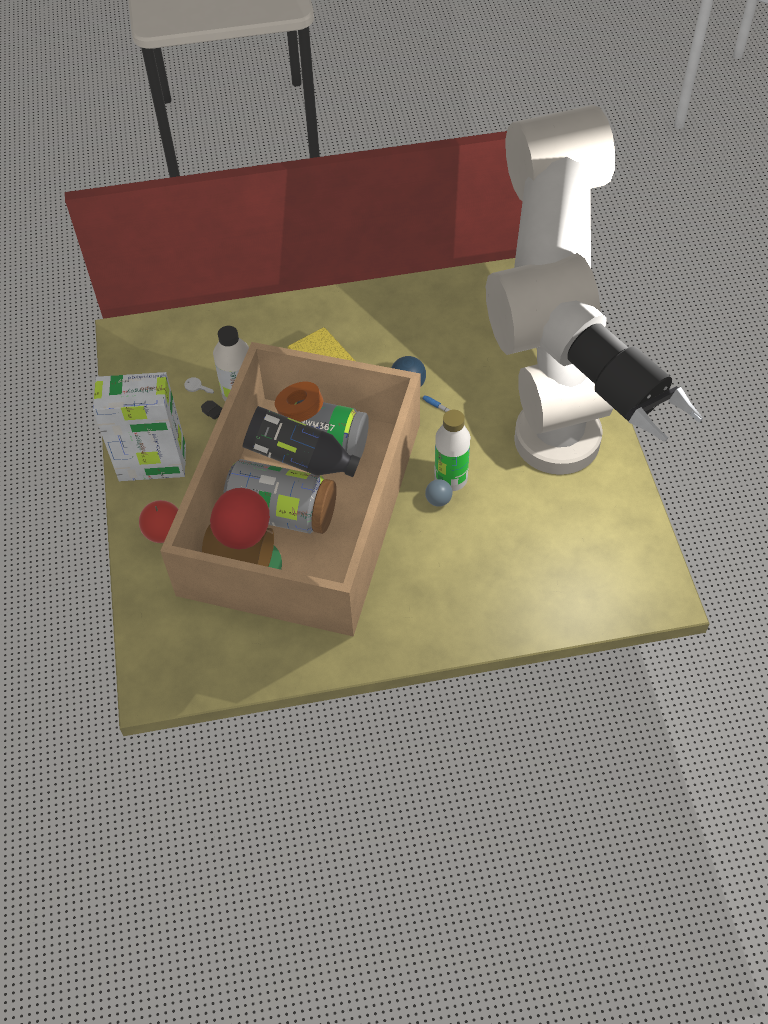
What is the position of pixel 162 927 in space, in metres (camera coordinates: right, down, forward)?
(-0.392, 0.736, 2.044)

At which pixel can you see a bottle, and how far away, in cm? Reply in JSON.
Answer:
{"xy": [297, 444], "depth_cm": 160.3}

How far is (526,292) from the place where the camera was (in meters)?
1.329

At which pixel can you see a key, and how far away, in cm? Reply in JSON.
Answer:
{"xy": [196, 385], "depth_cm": 183.5}

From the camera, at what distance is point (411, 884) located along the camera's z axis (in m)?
2.077

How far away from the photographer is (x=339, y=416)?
169.2 centimetres

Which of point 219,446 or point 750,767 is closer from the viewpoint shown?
point 219,446

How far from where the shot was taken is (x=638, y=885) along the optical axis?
81.39 inches

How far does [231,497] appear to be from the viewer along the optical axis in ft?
5.012

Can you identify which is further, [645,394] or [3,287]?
[3,287]

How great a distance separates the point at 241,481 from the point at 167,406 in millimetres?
148

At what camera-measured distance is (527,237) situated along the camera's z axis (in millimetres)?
1382

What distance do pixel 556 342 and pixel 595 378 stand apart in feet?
0.202

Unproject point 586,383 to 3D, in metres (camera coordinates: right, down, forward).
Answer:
(0.284, -0.180, 1.619)

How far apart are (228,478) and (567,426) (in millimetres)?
489

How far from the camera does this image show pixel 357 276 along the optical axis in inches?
84.20

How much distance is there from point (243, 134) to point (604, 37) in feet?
3.730

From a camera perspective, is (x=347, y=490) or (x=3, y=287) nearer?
(x=347, y=490)

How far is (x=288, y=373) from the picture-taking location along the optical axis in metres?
1.749
